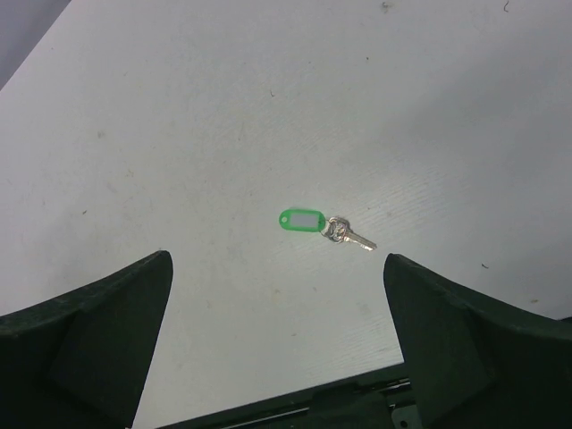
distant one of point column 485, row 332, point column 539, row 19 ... point column 539, row 19
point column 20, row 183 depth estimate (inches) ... 26.3
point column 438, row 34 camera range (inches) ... 12.3
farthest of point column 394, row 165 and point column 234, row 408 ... point column 234, row 408
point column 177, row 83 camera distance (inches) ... 18.5
